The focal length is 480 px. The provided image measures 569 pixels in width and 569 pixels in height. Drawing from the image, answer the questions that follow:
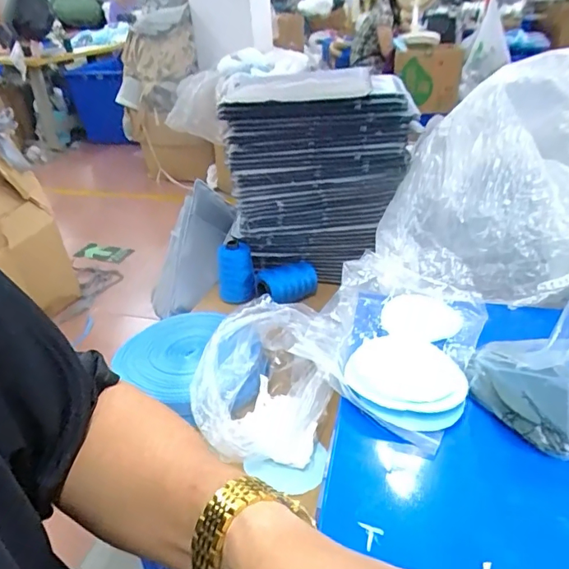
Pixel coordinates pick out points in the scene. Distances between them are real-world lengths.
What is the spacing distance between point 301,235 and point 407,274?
0.793ft

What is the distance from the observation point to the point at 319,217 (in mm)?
874

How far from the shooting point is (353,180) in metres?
0.840

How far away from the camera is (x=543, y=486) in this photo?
0.475 m

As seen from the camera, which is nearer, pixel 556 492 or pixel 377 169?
pixel 556 492

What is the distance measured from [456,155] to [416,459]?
0.468 m

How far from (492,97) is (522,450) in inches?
18.68

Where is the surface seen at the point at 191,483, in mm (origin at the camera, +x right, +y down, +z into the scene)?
(-50, 107, 258)

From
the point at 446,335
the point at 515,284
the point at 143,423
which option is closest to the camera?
the point at 143,423

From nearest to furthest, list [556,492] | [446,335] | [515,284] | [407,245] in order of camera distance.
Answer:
1. [556,492]
2. [446,335]
3. [515,284]
4. [407,245]

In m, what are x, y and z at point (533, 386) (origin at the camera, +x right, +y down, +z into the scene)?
(0.232, 0.095, 0.447)

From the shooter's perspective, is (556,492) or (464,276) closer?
(556,492)

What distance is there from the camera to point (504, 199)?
683mm

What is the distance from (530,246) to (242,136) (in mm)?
480

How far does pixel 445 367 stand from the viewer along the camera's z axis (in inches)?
21.49

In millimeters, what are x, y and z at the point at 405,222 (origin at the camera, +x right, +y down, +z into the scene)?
(192, -98, 757)

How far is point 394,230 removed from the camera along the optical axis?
30.18 inches

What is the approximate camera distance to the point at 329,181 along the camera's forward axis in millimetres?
842

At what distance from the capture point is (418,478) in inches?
17.64

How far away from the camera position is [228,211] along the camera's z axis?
108.6 cm

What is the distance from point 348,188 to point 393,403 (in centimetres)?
45.8

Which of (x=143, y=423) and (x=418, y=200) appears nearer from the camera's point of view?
(x=143, y=423)

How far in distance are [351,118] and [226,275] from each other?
35.6 centimetres
